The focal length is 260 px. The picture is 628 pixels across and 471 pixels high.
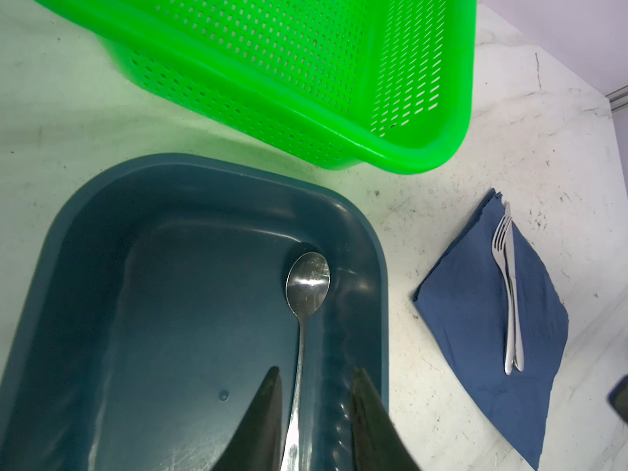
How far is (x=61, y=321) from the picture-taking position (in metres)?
0.116

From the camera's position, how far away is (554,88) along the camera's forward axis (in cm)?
45.9

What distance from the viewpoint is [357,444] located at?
73 millimetres

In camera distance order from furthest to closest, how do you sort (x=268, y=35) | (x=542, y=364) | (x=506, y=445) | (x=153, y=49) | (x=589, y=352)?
(x=589, y=352), (x=542, y=364), (x=506, y=445), (x=268, y=35), (x=153, y=49)

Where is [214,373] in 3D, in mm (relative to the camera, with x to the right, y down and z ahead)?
(-64, 84, 176)

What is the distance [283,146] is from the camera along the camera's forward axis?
0.680 ft

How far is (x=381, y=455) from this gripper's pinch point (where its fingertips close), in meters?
0.038

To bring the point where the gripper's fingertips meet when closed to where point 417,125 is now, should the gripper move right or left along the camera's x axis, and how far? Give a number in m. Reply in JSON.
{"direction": "right", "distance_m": 0.073}

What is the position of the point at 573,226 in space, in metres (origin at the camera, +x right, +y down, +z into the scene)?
(0.404, -0.014, 0.404)

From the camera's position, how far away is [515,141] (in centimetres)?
37.7

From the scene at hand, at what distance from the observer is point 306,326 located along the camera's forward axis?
203 mm

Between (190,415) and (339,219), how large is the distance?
5.77 inches

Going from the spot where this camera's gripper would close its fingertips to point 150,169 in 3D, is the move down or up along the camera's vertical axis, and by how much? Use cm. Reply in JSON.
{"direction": "up", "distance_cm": 7.9}

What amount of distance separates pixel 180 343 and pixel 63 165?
0.125 metres

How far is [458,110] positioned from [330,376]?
0.193 meters

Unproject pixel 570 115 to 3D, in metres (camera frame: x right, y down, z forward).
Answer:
(0.466, -0.203, 0.467)

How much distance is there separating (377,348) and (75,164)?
214mm

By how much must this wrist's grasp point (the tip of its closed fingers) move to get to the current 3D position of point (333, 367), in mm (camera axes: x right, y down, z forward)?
(13, 40, 98)

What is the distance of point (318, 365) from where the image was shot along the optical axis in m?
0.200

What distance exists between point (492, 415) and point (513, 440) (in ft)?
0.112

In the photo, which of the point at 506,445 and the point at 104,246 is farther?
the point at 506,445

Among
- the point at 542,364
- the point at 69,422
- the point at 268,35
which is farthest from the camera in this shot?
the point at 542,364

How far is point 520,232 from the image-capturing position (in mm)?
344

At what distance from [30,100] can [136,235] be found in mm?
100

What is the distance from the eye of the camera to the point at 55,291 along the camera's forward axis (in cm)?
10.8

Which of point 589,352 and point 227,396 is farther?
point 589,352

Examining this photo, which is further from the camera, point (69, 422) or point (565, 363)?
point (565, 363)
